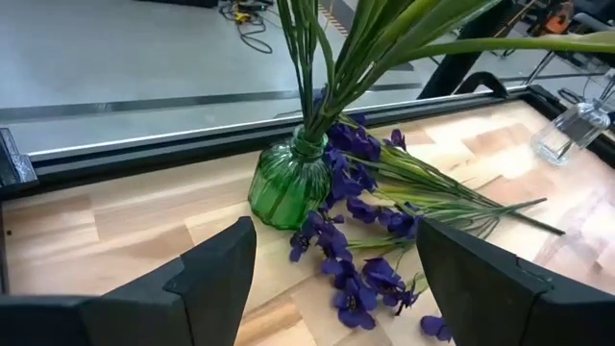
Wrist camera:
1. By how much should the gripper move forward to bring its tips level with the green vase in cm?
Approx. 12.0 centimetres.
2. Left/right offset of the green vase with respect to the end effector in cm?
Maybe 2.4 centimetres to the left.
